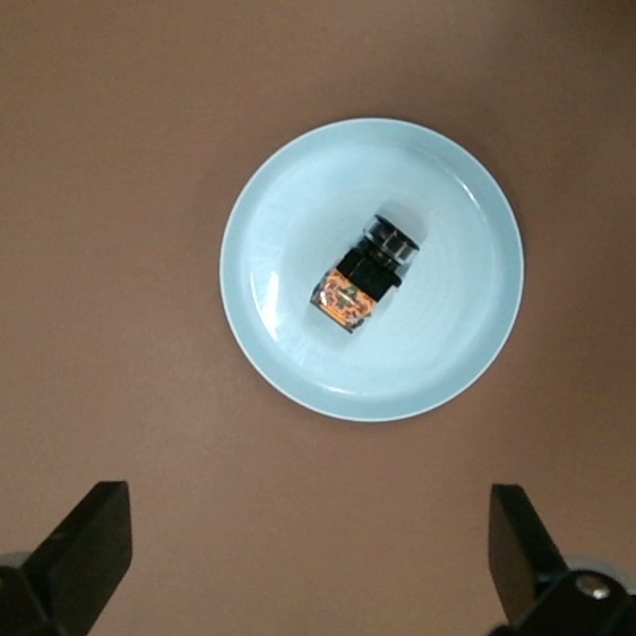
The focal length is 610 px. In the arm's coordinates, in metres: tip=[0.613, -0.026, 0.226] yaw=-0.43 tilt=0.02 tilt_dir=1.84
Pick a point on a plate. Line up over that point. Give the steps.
Plate: at (441, 327)
Where the gripper would land: (337, 356)
Gap right in the image ~ 0.067 m
Gap up in the image ~ 0.017 m
Image right, in the arm's axes = (cos(yaw), sin(yaw)) = (cos(-0.43), sin(-0.43)) = (0.909, -0.417)
Image up, in the arm's axes = (-sin(yaw), cos(yaw)) = (0.417, 0.909)
Move = gap right * image right + gap up * image up = 0.067 * (0.909, -0.417) + 0.017 * (0.417, 0.909) = (0.068, -0.012) m
Goal = tip + move = (0.613, -0.026) + (0.068, -0.012) = (0.681, -0.038) m
Length of the move = sqrt(0.068**2 + (-0.012)**2) = 0.069 m
Already lined up (within 0.02 m)? 0.069 >= 0.02, so no
